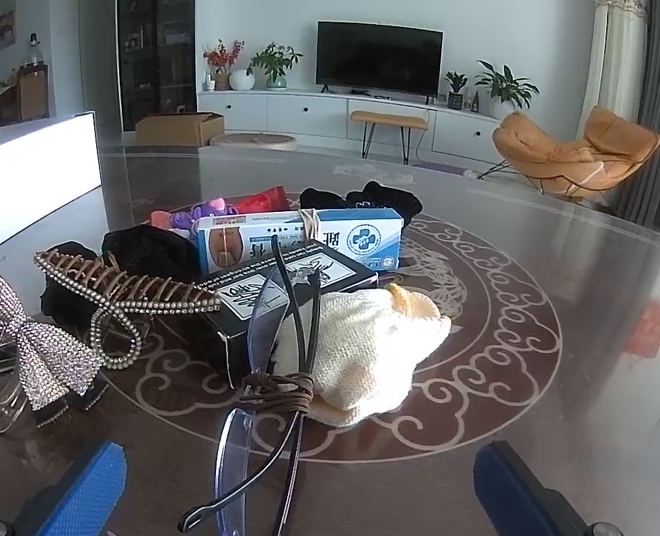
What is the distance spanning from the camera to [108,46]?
3.631m

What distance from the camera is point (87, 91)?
3.878 m

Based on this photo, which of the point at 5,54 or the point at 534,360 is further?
the point at 5,54

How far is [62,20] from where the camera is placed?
131.64 inches

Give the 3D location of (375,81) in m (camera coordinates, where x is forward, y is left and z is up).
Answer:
(2.925, -0.365, 1.438)

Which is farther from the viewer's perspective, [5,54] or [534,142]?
[5,54]

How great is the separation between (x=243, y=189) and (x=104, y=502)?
40.5 centimetres

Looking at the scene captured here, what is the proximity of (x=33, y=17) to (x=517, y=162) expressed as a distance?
16.749ft

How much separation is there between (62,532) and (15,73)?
17.391 ft

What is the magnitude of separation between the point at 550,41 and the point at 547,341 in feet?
10.629

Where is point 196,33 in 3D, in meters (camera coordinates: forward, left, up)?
(2.950, 1.064, 2.015)

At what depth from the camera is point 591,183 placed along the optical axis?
5.588 feet

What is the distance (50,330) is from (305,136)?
309.8cm

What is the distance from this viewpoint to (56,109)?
365.8 cm

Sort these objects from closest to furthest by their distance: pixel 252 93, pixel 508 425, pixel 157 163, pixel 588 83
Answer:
pixel 508 425
pixel 157 163
pixel 588 83
pixel 252 93

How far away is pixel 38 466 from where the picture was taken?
0.434 ft

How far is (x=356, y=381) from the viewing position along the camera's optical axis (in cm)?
15.7

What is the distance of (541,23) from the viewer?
241.7 cm

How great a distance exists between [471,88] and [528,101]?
17.25 inches

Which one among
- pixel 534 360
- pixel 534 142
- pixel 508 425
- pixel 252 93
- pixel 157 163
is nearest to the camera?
pixel 508 425

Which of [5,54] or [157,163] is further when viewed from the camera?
[5,54]

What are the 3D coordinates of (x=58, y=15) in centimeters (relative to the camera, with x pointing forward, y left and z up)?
(327.0, 292.1, 301.7)

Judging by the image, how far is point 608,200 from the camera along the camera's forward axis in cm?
245.8
